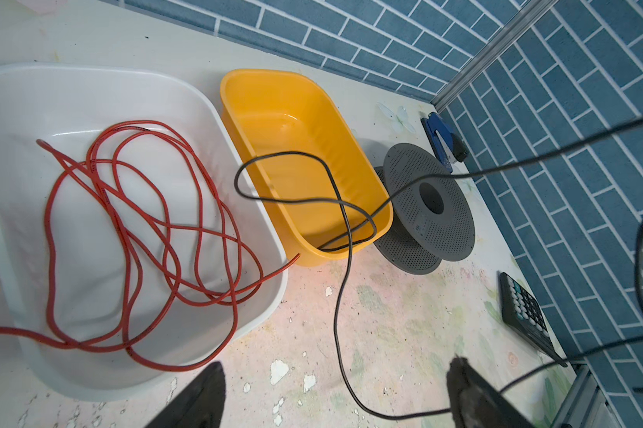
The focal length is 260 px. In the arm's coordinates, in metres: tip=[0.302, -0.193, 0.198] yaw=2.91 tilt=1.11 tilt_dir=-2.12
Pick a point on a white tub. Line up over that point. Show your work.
White tub: at (53, 102)
Spot straight below the gripper: (217, 386)
Offset right in the picture ≈ -0.182 m
Offset up in the picture ≈ 0.196 m
Picture right, in the arm's axes = (cos(yaw), sin(yaw)) = (cos(2.91), sin(2.91)) = (-0.973, 0.230)
Picture up, in the arm's axes = (-sin(yaw), cos(yaw)) = (-0.230, -0.973)
Move = offset right × picture right + offset up × picture up = -0.182 × (-0.973, 0.230) + 0.196 × (-0.230, -0.973) = (0.132, -0.233) m
Target = tip + move = (0.302, -0.193) + (0.132, -0.233) = (0.434, -0.426) m
Length of the move = √(0.132² + (-0.233)²) = 0.268 m
Already lined up (within 0.02 m)? 0.268 ≥ 0.02, so no
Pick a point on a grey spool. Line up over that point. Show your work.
Grey spool: at (446, 238)
Spot straight below the gripper: (217, 386)
Offset right in the picture ≈ 0.276 m
Offset up in the picture ≈ 0.176 m
Picture right, in the arm's axes = (cos(yaw), sin(yaw)) = (cos(2.91), sin(2.91)) = (-0.973, 0.230)
Picture up, in the arm's axes = (-sin(yaw), cos(yaw)) = (-0.230, -0.973)
Move = offset right × picture right + offset up × picture up = 0.276 × (-0.973, 0.230) + 0.176 × (-0.230, -0.973) = (-0.309, -0.108) m
Target = tip + move = (0.302, -0.193) + (-0.309, -0.108) = (-0.007, -0.301) m
Length of the move = √((-0.309)² + (-0.108)²) = 0.327 m
Already lined up (within 0.02 m)? 0.327 ≥ 0.02, so no
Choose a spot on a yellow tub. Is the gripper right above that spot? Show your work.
Yellow tub: at (281, 114)
Spot straight below the gripper: (217, 386)
Offset right in the picture ≈ 0.018 m
Offset up in the picture ≈ 0.337 m
Picture right, in the arm's axes = (cos(yaw), sin(yaw)) = (cos(2.91), sin(2.91)) = (-0.973, 0.230)
Picture up, in the arm's axes = (-sin(yaw), cos(yaw)) = (-0.230, -0.973)
Move = offset right × picture right + offset up × picture up = 0.018 × (-0.973, 0.230) + 0.337 × (-0.230, -0.973) = (-0.095, -0.324) m
Target = tip + move = (0.302, -0.193) + (-0.095, -0.324) = (0.207, -0.517) m
Length of the move = √((-0.095)² + (-0.324)²) = 0.338 m
Lined up (within 0.02 m)? 0.338 ≥ 0.02, so no
